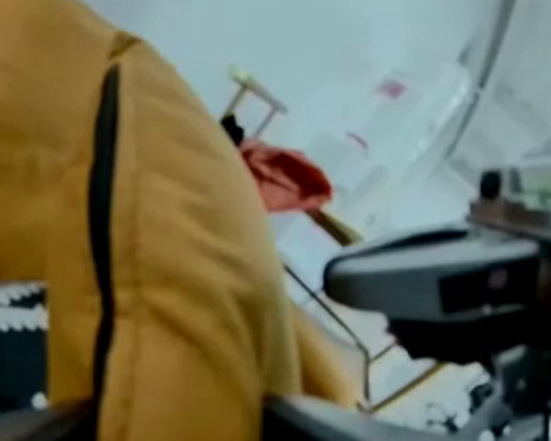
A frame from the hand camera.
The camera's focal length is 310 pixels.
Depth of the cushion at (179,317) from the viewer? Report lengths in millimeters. 82 mm
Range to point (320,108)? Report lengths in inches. 45.0 in
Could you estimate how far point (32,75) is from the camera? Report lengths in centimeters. 23.9 cm
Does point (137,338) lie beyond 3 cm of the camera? yes
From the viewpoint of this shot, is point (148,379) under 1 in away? no
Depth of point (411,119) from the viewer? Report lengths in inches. 40.2 in
